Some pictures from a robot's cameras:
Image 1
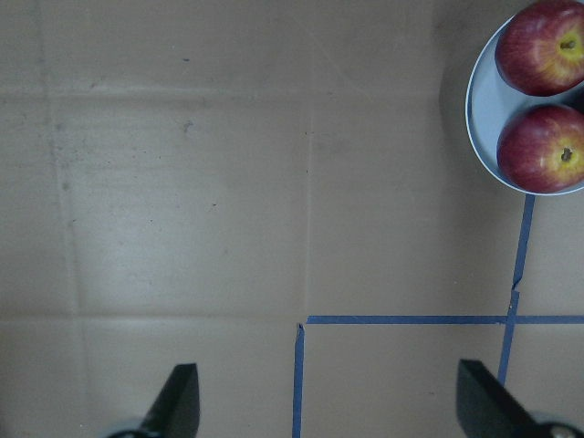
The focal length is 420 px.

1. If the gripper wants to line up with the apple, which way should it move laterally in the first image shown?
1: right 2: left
1
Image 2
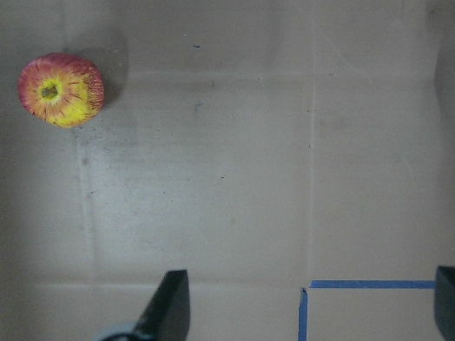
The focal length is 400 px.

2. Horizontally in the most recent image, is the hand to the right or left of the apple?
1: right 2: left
1
